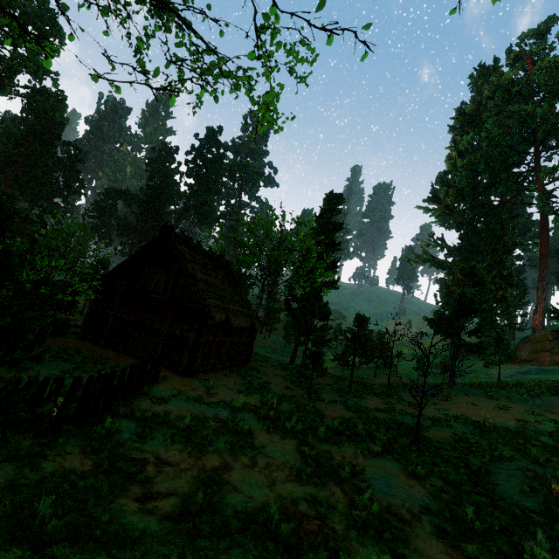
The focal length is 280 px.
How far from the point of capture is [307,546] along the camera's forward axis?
5.16m

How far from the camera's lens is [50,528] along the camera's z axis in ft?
12.3

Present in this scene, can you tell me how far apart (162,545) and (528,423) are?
19.9m

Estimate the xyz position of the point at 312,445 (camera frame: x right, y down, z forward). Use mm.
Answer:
(1073, 5422, 9156)

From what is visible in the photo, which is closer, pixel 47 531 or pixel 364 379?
pixel 47 531

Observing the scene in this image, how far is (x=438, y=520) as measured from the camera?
6.84 m

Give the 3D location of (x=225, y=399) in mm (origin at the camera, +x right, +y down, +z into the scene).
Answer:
(-2411, 5391, 12547)

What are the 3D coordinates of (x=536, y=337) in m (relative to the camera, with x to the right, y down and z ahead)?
(38.62, 8.72, 41.97)

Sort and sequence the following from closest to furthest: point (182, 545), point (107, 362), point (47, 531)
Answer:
point (47, 531) → point (182, 545) → point (107, 362)

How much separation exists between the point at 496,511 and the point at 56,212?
51896 millimetres

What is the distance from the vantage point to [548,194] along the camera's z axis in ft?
129

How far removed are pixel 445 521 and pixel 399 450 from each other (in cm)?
344

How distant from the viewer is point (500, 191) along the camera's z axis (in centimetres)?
5822

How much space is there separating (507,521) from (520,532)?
1.25 feet

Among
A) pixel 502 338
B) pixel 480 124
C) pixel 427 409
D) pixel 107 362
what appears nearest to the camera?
pixel 107 362

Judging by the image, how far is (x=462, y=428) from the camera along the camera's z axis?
13.7 m

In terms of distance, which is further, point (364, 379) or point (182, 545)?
point (364, 379)

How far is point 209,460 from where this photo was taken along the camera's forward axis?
732 centimetres

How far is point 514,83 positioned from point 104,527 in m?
73.8

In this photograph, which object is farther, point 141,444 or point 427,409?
point 427,409

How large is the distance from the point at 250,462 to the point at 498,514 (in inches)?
256

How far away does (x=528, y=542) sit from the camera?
5824 mm

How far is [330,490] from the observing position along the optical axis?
732 centimetres
